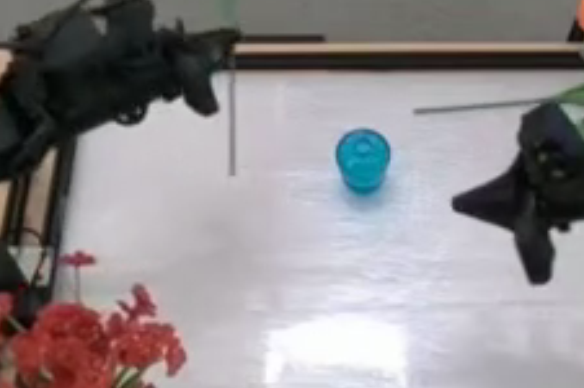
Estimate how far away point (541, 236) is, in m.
0.65
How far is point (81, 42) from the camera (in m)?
0.72
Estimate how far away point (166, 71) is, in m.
0.82
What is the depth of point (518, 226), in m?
0.66
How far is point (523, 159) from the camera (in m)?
0.75
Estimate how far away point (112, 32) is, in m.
0.81
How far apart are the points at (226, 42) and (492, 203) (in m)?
0.34
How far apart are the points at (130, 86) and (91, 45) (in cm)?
8.6
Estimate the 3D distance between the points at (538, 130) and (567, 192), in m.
0.07
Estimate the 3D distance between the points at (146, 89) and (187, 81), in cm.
6.5
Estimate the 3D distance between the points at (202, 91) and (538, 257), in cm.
34.7
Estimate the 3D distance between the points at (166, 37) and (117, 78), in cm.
8.6
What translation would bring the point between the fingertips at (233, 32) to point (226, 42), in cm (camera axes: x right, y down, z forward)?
-0.6, 1.3, -1.3
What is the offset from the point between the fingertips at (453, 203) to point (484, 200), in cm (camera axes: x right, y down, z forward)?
2.4, -0.3, -3.4
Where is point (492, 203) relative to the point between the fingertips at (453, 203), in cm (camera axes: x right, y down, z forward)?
3.1, -0.1, -3.8
